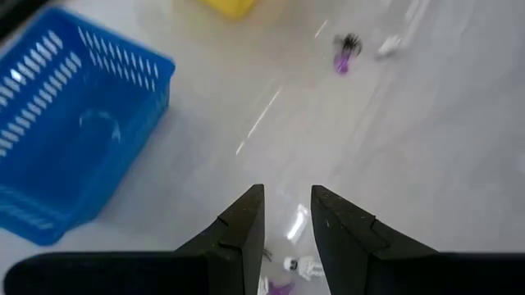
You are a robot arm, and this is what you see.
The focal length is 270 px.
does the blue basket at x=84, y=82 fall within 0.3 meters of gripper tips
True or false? True.
